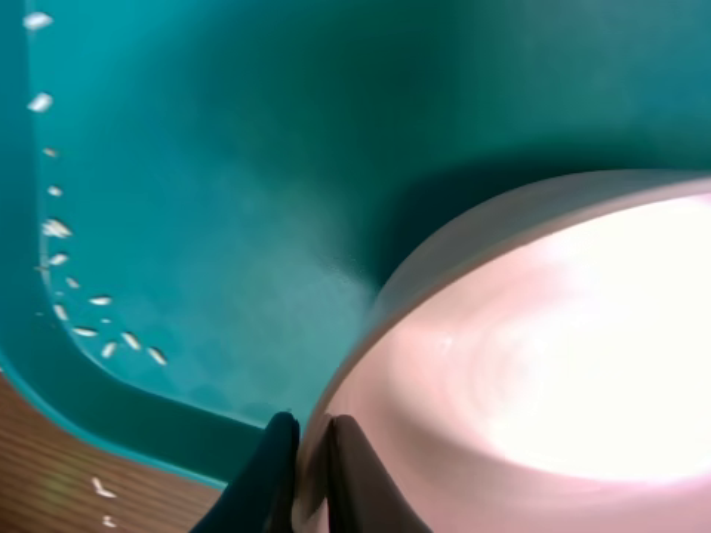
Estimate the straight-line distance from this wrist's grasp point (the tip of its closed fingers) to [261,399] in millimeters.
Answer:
56

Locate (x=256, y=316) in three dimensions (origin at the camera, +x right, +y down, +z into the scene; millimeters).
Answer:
(-28, 14, 134)

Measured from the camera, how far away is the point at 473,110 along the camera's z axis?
106 mm

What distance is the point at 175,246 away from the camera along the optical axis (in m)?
0.128

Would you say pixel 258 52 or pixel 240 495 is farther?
pixel 258 52

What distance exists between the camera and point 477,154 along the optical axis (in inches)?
4.32

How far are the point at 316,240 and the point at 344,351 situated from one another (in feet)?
0.111

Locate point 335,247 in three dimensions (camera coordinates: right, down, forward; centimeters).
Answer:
(-0.5, -0.5, 12.3)

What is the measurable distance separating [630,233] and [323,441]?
78 mm

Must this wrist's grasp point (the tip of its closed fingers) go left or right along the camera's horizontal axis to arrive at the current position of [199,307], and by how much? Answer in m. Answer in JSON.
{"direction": "left", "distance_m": 0.036}

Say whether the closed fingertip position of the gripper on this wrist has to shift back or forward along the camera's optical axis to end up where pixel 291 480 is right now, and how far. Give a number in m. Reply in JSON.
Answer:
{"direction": "back", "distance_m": 0.021}

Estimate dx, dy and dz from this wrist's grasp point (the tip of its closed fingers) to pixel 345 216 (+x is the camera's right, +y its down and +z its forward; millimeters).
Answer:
(6, -47, 25)

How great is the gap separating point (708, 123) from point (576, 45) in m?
0.031

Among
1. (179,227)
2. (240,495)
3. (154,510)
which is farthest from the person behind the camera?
(154,510)

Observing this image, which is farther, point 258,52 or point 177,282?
point 177,282

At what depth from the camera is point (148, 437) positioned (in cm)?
14.4

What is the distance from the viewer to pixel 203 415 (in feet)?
0.494

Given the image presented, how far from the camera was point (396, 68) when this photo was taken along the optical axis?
104mm

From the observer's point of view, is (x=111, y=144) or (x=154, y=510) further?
(x=154, y=510)

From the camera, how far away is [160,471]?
0.168 metres

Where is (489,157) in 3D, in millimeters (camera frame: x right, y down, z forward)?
(29, -24, 110)

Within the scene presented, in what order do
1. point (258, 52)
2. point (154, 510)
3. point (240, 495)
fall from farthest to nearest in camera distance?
point (154, 510), point (258, 52), point (240, 495)

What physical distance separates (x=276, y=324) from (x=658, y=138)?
100mm

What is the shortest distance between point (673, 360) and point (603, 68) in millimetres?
71

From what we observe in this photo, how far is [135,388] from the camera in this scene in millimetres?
151

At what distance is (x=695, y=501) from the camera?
13.1cm

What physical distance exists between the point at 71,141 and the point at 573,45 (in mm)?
120
